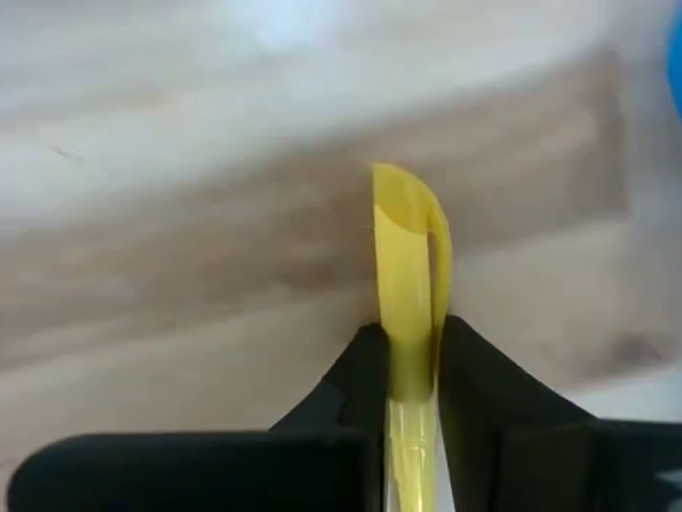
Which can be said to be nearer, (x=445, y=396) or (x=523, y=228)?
(x=445, y=396)

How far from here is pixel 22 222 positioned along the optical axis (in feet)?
0.341

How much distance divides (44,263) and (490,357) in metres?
0.098

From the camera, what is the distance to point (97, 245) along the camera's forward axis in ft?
0.348

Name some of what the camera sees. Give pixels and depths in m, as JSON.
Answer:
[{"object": "yellow pencil", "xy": [409, 270], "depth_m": 0.102}]

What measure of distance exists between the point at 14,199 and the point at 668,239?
158 mm

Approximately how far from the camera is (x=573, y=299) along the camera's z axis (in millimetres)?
118

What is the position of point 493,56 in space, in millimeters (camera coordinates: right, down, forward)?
(35, -46, 105)

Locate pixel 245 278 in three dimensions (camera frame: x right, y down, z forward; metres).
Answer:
(-0.023, 0.005, 0.110)

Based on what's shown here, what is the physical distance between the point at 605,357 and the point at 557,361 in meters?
0.014

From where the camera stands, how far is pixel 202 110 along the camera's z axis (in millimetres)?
102

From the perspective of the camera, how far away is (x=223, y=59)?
10.1 cm

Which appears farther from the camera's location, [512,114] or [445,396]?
[512,114]

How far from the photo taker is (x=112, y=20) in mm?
98

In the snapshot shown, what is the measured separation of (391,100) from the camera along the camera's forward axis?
0.344 feet

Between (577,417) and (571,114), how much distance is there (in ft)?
0.255

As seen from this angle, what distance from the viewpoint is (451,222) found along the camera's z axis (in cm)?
11.1
